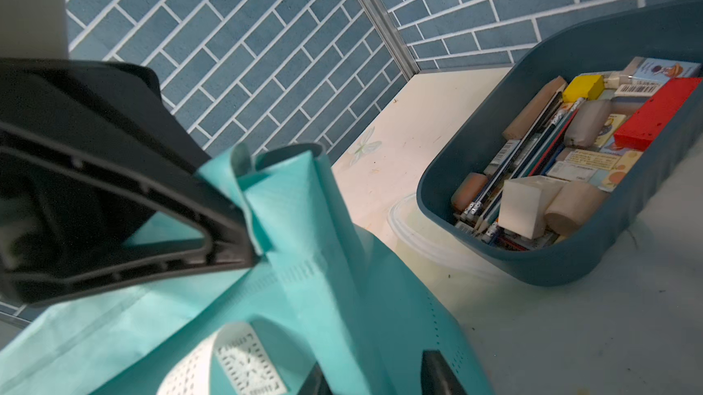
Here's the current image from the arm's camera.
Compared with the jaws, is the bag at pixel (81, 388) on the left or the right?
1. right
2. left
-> 2. left
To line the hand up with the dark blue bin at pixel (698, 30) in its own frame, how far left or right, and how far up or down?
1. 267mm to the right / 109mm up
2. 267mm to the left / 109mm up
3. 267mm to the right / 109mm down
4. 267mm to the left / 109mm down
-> 1. 267mm to the right / 109mm up
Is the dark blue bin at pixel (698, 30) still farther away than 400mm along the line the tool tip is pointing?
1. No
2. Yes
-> 1. No
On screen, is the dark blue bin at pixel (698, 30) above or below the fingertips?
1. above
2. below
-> 1. above
